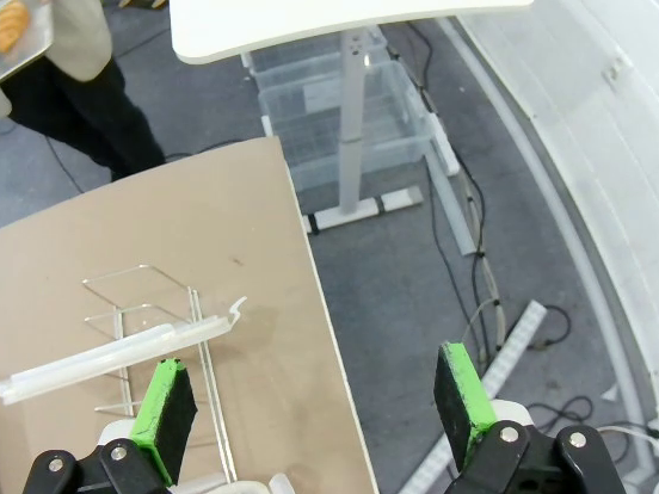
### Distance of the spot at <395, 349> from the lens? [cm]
It's 127.2 centimeters away.

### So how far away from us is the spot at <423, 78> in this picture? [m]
Looks like 1.683 meters.

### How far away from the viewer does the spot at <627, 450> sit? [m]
Its depth is about 1.101 meters.

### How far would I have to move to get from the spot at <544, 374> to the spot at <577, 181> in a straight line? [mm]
Around 669 millimeters, point to point.

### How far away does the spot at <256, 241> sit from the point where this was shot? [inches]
It's 17.2 inches away.

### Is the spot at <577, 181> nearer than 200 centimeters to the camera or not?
yes

